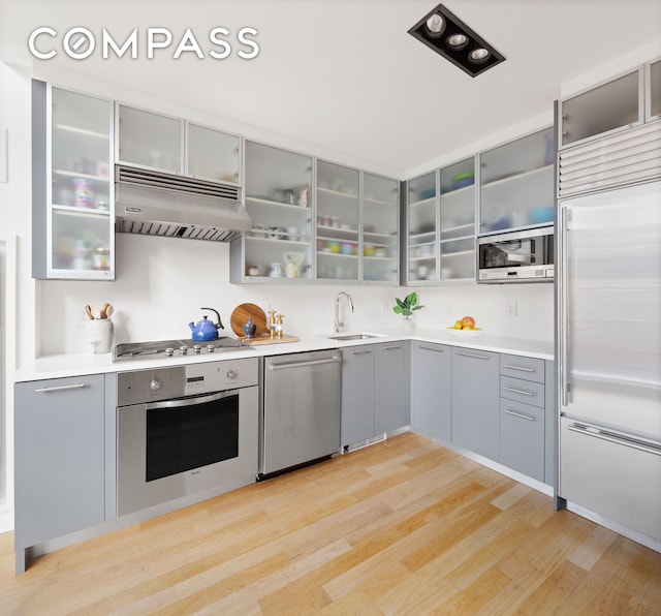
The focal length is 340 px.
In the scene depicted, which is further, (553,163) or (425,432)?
(425,432)

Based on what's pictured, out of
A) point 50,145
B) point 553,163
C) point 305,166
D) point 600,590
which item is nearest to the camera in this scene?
point 600,590

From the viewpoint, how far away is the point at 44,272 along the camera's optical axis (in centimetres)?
187

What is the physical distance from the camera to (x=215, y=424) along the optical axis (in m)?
2.08

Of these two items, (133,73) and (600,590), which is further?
(133,73)

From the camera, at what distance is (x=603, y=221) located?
1812mm

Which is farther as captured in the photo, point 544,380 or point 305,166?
point 305,166

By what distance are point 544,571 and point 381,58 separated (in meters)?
2.70

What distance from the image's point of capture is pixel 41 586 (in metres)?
1.50

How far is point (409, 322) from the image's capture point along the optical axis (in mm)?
3617

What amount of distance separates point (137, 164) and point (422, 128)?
6.72ft

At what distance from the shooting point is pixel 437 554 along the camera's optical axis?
5.55 ft

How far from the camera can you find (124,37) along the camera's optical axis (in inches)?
67.3

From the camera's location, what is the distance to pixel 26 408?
1.57 meters

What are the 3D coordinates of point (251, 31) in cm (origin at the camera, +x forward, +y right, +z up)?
(164, -39, 135)

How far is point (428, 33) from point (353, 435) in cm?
261

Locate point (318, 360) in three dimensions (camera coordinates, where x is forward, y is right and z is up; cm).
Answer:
(245, -9, -38)

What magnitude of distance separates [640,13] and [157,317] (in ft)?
10.3

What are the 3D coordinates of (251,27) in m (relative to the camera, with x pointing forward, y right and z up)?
(1.62, -0.38, 1.35)

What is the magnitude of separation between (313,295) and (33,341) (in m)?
2.02

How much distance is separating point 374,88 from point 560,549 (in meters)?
2.78

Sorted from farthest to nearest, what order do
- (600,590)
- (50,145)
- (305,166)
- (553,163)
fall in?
(305,166) → (553,163) → (50,145) → (600,590)

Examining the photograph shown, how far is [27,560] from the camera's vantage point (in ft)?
5.32
